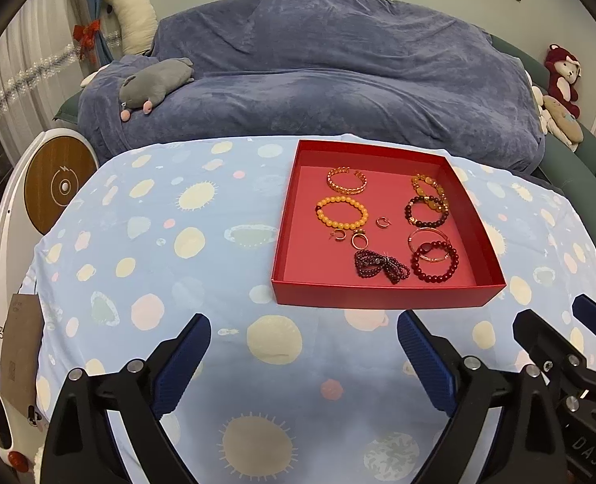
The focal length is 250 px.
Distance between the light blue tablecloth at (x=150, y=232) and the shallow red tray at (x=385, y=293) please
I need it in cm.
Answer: 31.4
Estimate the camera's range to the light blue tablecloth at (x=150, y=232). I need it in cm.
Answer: 30.8
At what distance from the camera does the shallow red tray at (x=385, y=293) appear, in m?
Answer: 0.201
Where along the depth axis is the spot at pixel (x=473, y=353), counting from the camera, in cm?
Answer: 19.0
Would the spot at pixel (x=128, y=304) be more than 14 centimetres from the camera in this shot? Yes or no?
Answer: Yes.
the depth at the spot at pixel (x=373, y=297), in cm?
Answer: 20.8
